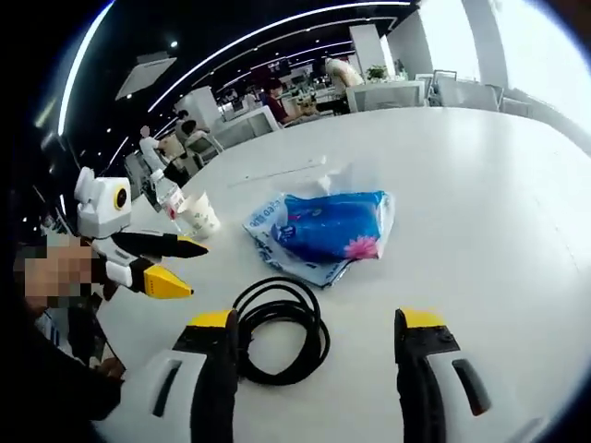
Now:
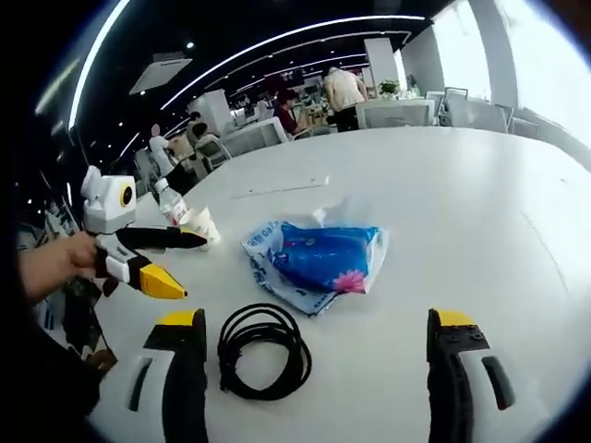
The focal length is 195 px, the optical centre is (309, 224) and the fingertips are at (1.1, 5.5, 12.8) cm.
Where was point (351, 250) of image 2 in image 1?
[359, 216]
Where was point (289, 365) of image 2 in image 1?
[306, 345]
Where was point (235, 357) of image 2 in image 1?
[247, 342]
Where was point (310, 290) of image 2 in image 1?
[320, 262]
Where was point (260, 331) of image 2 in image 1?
[274, 310]
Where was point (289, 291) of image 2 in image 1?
[298, 265]
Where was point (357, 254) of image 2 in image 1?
[367, 218]
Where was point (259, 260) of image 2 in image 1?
[264, 239]
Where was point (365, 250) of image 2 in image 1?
[374, 214]
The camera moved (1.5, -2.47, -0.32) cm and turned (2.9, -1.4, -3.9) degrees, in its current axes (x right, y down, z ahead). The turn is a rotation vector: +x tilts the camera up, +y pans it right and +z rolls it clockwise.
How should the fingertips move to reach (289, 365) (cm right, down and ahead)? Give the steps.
In image 1: (306, 345)
Lens distortion: too large to triangulate
Depth by eye ≈ 16.7 cm
Right of the camera ≈ -2.2 cm
Down from the camera ≈ 15.2 cm
Offset = (right, down, depth) - fingertips = (-2.2, 15.2, 16.7) - (1.1, 5.5, 12.8) = (-3.3, 9.7, 3.9) cm
Between the fingers? no
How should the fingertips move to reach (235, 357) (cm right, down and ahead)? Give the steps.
In image 1: (247, 342)
Lens distortion: too large to triangulate
Depth by eye ≈ 18.9 cm
Right of the camera ≈ -9.3 cm
Down from the camera ≈ 16.8 cm
Offset = (right, down, depth) - fingertips = (-9.3, 16.8, 18.9) - (1.1, 5.5, 12.8) = (-10.4, 11.3, 6.1) cm
Between the fingers? no
